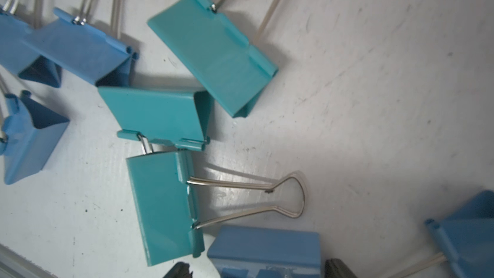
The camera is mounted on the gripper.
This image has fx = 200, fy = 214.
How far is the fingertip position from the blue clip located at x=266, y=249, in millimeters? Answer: 17 millimeters.
